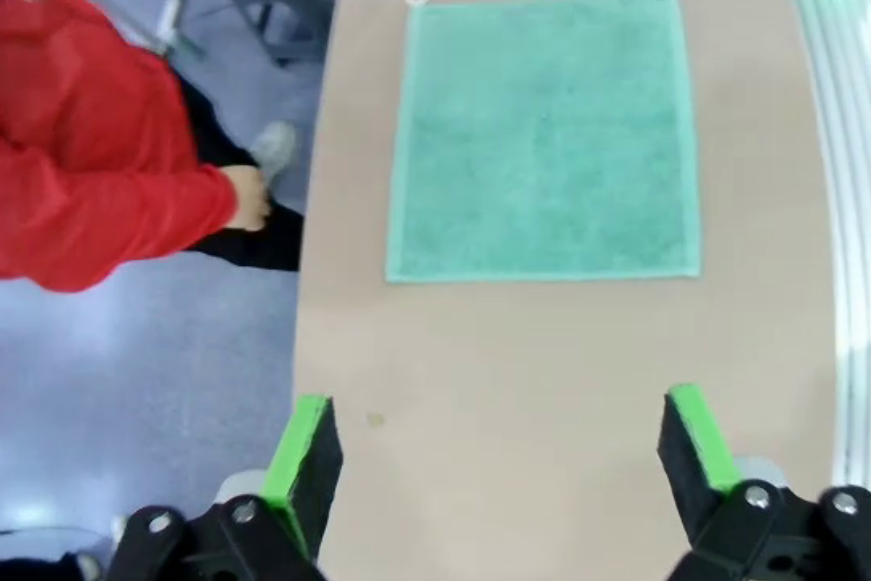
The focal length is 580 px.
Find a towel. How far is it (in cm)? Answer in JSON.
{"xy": [546, 138], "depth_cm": 63.6}
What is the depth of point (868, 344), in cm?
66.2
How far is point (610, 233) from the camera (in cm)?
60.4
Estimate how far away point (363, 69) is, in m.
0.692
